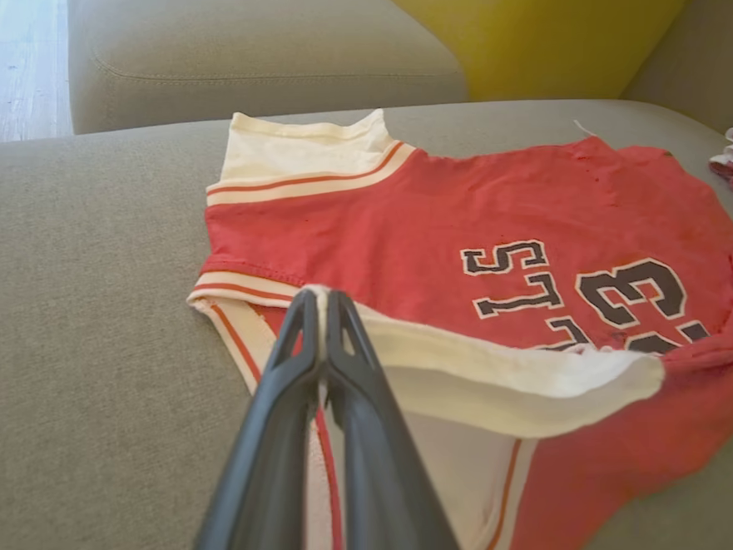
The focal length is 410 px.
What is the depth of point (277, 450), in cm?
6.3
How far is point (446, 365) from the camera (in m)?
0.119
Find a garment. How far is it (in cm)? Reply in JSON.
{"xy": [536, 264], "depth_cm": 26.2}
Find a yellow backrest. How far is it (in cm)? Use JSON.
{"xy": [550, 18], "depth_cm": 58.6}
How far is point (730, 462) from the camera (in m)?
0.207
